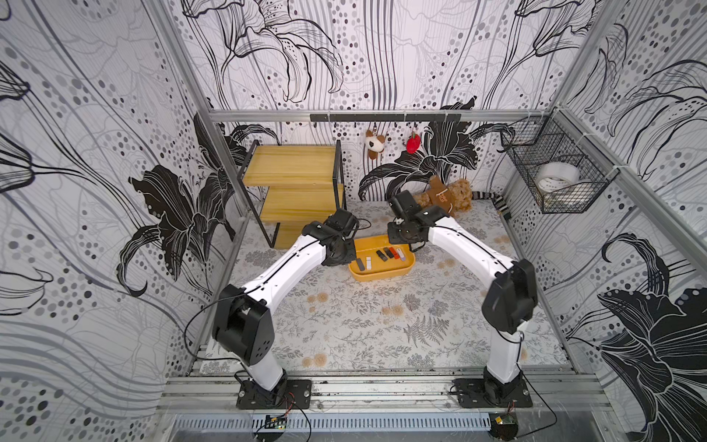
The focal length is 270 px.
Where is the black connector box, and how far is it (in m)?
(504, 427), 0.717 m
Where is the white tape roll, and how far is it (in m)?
(554, 175), 0.726 m
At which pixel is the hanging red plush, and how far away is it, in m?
(412, 143), 0.961 m
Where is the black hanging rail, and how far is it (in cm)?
(421, 118), 93.4 cm
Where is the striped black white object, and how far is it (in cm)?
(476, 195), 122.3 cm
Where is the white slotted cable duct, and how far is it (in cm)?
(424, 421), 71.2 cm
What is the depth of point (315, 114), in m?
0.92
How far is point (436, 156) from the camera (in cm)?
110.7
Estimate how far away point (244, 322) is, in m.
0.44
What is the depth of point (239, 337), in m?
0.45
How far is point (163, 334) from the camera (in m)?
0.77
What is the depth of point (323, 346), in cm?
83.9
